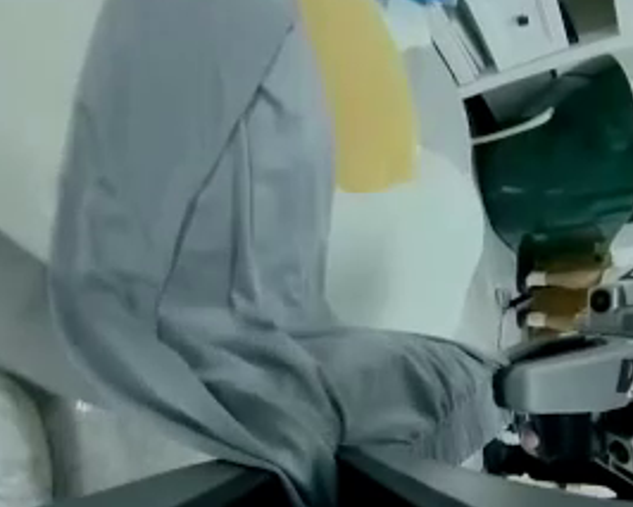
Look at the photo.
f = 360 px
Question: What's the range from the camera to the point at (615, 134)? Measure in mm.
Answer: 1114 millimetres

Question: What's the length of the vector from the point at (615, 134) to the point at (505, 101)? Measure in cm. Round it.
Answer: 62 centimetres

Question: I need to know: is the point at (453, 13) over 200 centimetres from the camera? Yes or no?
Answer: no

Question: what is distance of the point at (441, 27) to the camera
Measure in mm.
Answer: 899 millimetres

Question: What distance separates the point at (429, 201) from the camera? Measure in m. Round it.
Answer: 0.46 metres

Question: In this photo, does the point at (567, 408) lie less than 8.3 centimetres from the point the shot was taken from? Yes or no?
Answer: no

